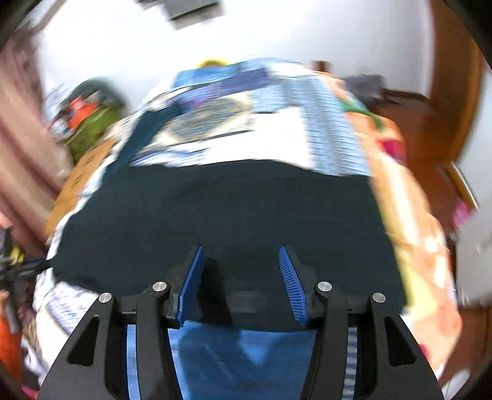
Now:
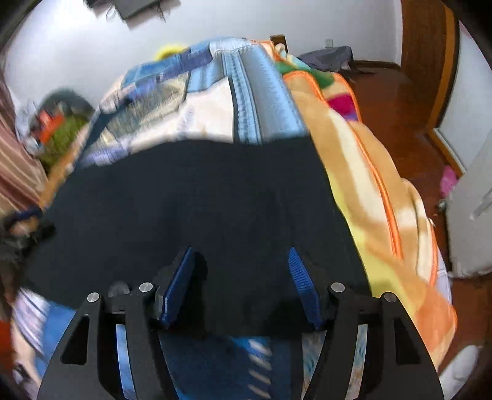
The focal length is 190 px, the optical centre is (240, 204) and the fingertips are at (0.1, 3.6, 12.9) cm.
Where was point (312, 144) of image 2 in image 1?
[372, 181]
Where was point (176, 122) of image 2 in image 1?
[249, 139]
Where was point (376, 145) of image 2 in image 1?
[415, 185]
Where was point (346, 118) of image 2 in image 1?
[395, 161]
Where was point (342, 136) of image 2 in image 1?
[393, 177]
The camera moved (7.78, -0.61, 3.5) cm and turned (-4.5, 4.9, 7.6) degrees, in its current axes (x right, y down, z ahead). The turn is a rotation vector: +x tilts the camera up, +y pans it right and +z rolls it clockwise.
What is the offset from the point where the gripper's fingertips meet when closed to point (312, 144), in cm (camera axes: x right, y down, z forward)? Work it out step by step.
Match in image 1: (372, 181)
Lens distortion: too large to triangulate
Depth: about 18.9 cm
Right of the camera: about 7.8 cm
Down from the camera: about -6.5 cm
Offset = (right, down, depth) - fingertips = (7.8, -6.5, 18.9) - (0.1, 3.6, 12.9) = (7.7, -10.1, 6.0) cm
Is that point where the fingertips would close? no
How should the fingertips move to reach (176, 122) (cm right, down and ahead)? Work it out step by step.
Match in image 1: (249, 139)
Lens distortion: too large to triangulate
Depth: about 25.3 cm
Right of the camera: about -9.5 cm
Down from the camera: about -12.2 cm
Offset = (right, down, depth) - fingertips = (-9.5, -12.2, 25.3) - (0.1, 3.6, 12.9) = (-9.6, -15.8, 12.4) cm
Is that point where the fingertips would close? no
